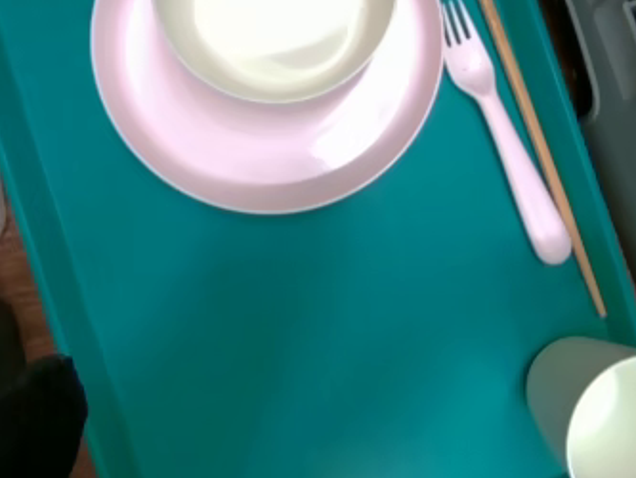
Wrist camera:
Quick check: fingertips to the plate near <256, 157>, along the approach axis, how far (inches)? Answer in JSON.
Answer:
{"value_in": 9.3}
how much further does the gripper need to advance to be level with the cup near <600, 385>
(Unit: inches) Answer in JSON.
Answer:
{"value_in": 5.2}
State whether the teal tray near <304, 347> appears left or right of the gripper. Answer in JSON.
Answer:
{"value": "left"}
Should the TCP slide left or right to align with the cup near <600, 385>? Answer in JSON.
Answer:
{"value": "right"}
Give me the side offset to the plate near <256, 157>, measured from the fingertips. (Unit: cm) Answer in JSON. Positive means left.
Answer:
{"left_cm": 6.7}
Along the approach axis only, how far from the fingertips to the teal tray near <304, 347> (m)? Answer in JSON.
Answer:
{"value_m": 0.194}
